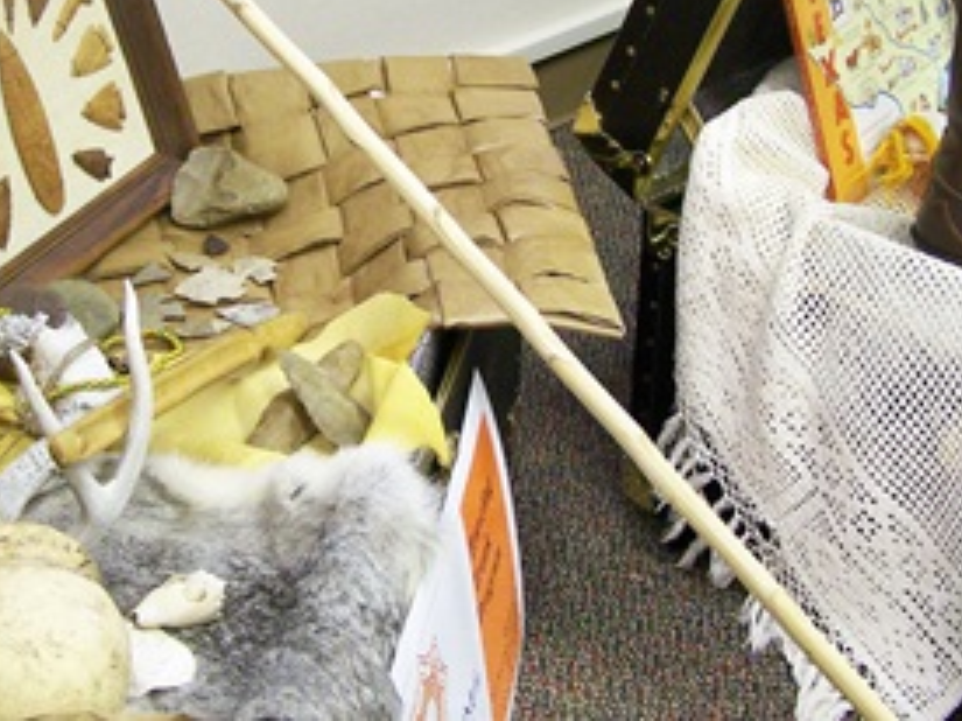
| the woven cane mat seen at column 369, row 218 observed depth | 1.9 meters |
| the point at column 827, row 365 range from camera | 2.0 meters |
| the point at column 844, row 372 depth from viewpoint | 2.0 meters |
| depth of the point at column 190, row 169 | 2.0 meters |
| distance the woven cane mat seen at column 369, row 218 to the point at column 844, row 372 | 0.4 meters |
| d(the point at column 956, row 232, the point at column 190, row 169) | 0.6 meters |
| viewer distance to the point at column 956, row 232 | 2.0 meters |
